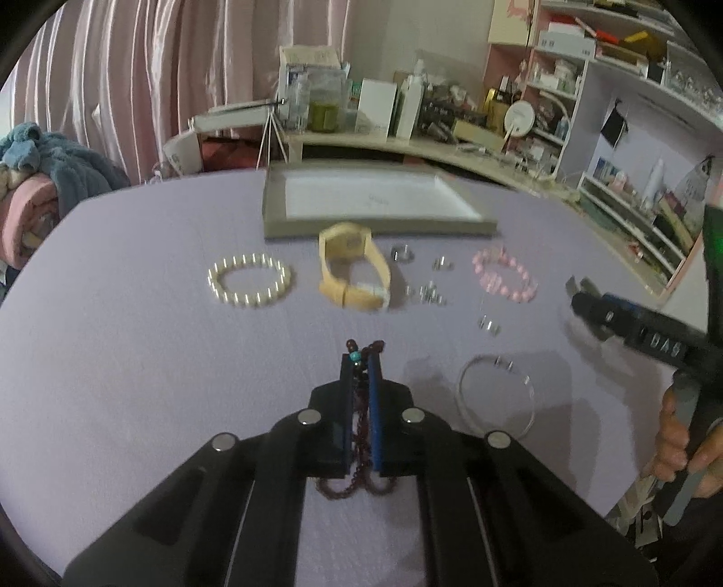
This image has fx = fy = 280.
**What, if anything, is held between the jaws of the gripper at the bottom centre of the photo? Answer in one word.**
Nothing

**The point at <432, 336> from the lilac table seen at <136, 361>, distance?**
About 23.3 centimeters.

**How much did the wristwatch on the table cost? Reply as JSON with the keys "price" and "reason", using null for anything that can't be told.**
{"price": null, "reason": "The photo doesn't show what the watch cost."}

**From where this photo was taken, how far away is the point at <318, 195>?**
Roughly 36.3 centimeters.

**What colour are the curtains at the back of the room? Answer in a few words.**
Pale pink

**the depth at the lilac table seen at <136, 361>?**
It's roughly 15.4 centimeters from the lens.

